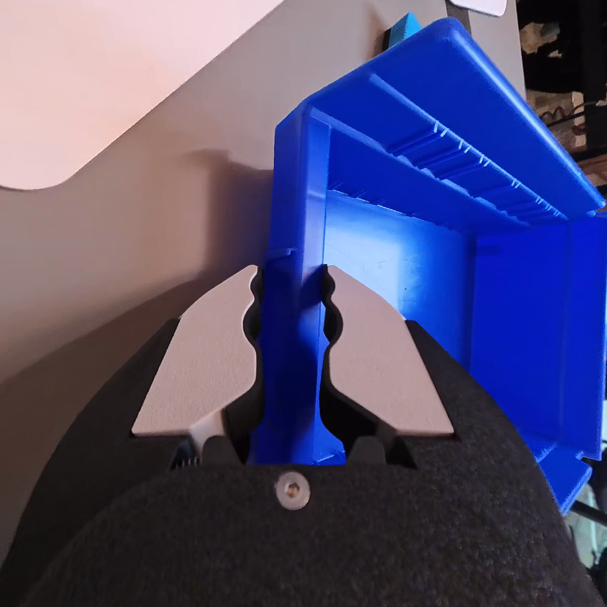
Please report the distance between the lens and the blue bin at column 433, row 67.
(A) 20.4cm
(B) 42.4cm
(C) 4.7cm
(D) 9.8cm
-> (D) 9.8cm
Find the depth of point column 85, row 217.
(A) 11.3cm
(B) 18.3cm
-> (A) 11.3cm
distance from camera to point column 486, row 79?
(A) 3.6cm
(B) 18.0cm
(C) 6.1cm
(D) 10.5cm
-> (D) 10.5cm
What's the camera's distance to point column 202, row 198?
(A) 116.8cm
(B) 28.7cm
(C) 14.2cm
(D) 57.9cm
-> (C) 14.2cm
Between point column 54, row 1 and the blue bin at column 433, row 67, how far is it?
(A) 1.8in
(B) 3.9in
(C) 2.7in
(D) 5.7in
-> (D) 5.7in
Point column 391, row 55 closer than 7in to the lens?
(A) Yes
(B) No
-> (A) Yes
